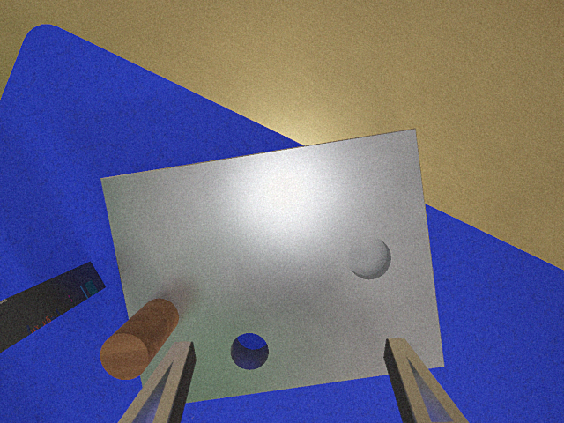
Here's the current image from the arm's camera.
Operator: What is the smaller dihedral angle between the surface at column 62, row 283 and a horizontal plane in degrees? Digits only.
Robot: 90
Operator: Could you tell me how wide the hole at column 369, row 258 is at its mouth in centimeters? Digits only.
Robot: 2.0
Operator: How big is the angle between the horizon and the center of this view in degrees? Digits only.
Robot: 84
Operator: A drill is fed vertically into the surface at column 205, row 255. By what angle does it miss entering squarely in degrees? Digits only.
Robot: 0
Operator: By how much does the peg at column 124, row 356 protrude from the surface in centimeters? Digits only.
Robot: 3.9
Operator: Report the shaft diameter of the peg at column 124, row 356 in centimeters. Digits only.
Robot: 1.8
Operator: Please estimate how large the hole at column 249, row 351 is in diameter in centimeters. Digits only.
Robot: 1.8
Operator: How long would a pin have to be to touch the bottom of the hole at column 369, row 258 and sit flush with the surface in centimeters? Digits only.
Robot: 0.7
